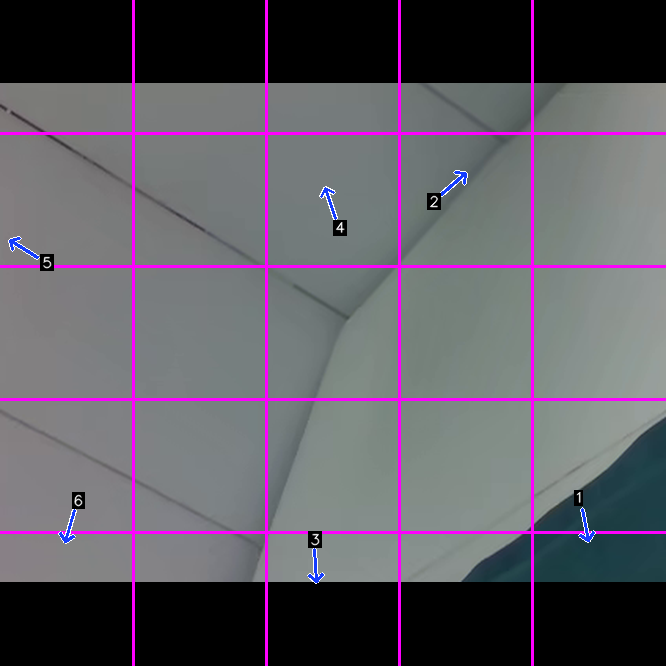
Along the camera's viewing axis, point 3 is 89.1 cm out.
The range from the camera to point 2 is 116.9 cm.
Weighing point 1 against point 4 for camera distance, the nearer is point 1.
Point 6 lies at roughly 105.8 cm from the camera.
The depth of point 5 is 120.1 cm.
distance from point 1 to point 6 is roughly 71.6 cm
